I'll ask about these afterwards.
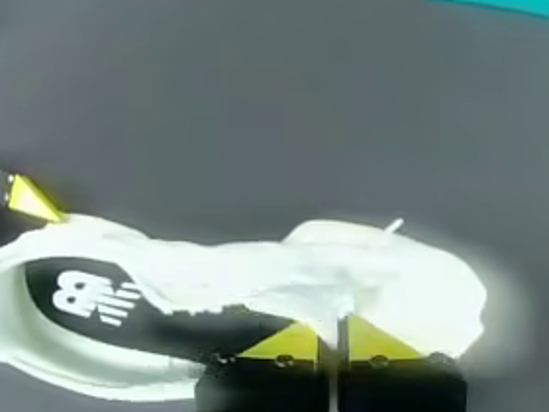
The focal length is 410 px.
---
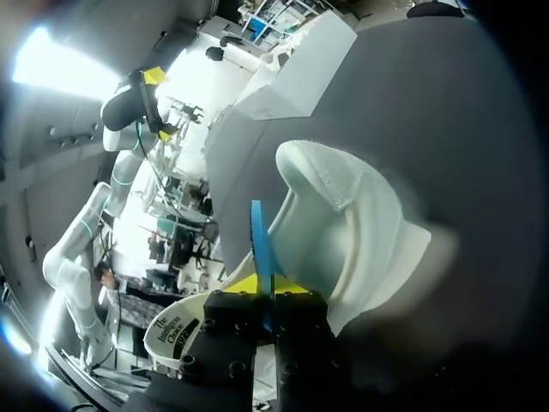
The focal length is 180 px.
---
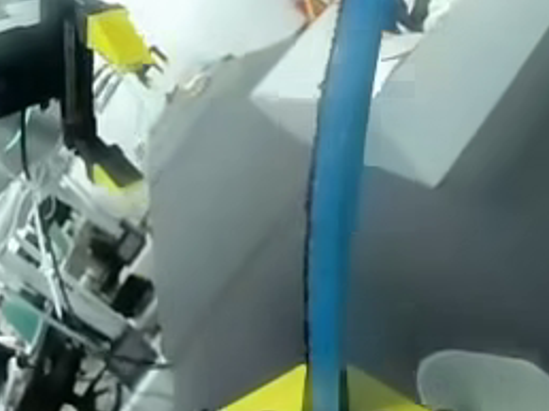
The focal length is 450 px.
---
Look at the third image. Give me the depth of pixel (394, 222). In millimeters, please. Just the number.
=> 381
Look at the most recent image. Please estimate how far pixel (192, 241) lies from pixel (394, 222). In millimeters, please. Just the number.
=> 514
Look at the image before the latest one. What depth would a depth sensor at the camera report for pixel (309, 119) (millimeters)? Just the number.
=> 306
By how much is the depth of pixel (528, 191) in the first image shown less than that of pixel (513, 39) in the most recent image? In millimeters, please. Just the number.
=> 78
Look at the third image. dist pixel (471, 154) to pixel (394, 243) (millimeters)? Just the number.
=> 100
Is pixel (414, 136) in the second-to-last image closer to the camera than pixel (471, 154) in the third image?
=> Yes
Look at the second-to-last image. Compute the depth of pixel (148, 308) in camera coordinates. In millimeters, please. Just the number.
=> 1492
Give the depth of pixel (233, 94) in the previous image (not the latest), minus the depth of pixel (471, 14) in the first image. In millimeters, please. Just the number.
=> 3623
